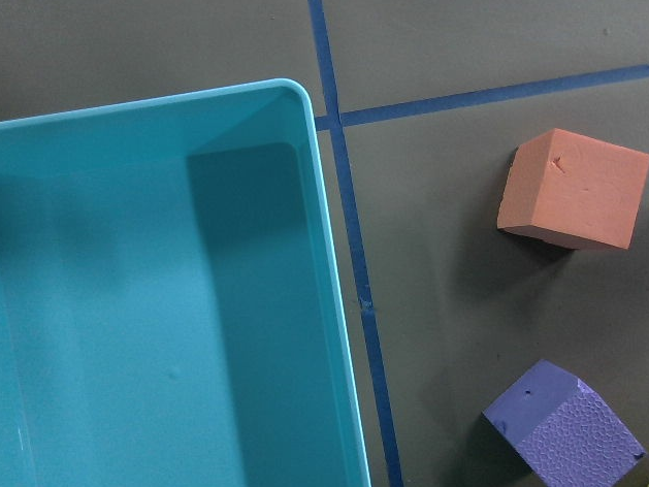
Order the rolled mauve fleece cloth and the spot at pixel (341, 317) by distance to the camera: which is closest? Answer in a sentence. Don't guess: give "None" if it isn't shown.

None

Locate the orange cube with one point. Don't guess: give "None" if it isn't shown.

(574, 188)

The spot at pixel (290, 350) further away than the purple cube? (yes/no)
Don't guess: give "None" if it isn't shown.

Yes.

